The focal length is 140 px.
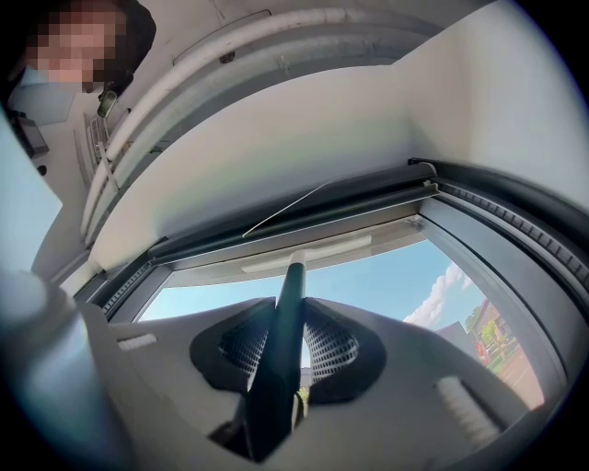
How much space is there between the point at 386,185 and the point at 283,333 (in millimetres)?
264

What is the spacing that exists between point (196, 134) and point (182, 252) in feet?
0.964

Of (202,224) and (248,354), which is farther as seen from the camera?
(202,224)

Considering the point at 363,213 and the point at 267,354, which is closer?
the point at 267,354

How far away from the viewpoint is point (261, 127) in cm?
26.3

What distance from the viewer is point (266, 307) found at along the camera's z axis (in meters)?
0.091

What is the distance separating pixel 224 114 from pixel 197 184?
0.636 feet

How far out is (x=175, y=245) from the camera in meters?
0.307

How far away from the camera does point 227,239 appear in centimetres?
25.4

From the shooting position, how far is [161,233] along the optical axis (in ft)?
1.383

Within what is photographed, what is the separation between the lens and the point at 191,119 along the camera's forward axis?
0.244 metres

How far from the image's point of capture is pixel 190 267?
0.358 meters

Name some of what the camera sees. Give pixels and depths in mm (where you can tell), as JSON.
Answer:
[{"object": "window glass", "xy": [397, 281]}, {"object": "squeegee", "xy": [288, 285], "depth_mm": 122}]

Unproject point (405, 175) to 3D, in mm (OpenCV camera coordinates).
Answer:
(214, -108, 210)

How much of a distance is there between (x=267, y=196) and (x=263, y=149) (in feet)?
0.371

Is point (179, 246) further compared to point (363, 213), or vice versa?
point (179, 246)

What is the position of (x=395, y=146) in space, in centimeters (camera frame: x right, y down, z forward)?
(25.1, -20.8, 26.1)

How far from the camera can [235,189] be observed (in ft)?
1.105
